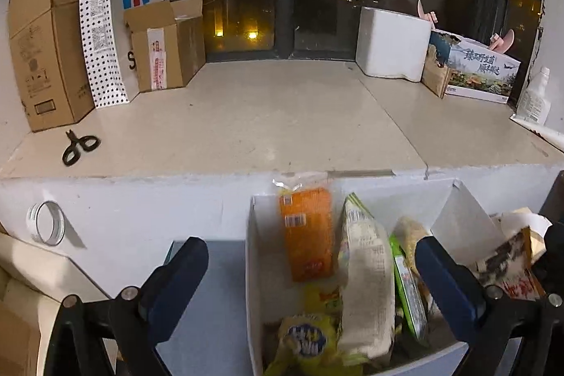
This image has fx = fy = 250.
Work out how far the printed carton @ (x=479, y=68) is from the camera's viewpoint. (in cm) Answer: 53.8 cm
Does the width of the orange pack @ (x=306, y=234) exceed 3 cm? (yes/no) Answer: yes
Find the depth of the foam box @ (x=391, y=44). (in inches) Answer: 22.0 in
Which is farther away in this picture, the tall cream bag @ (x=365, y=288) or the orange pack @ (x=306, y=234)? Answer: the orange pack
